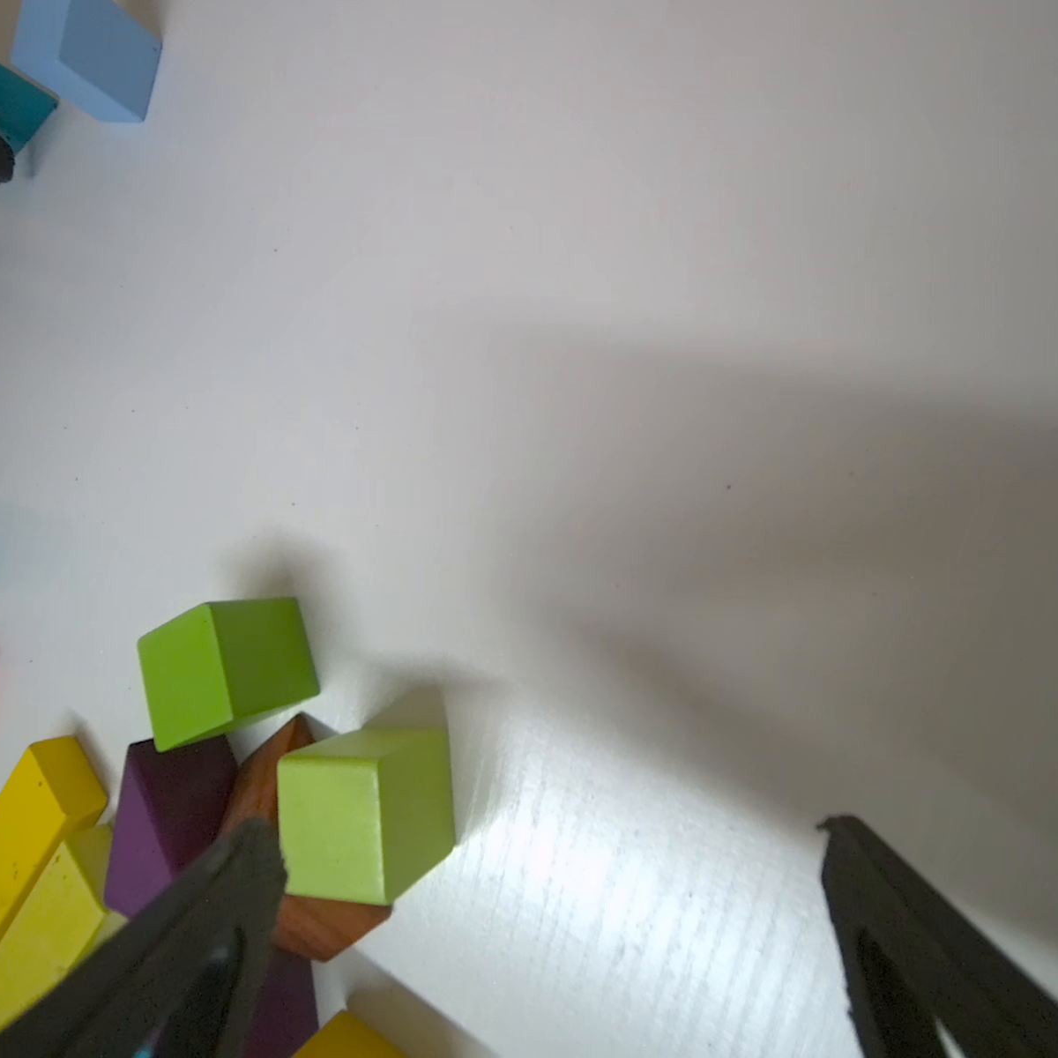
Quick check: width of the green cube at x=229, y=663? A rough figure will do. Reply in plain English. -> About 3cm across.
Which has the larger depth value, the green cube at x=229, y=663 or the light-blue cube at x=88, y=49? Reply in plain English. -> The light-blue cube is farther.
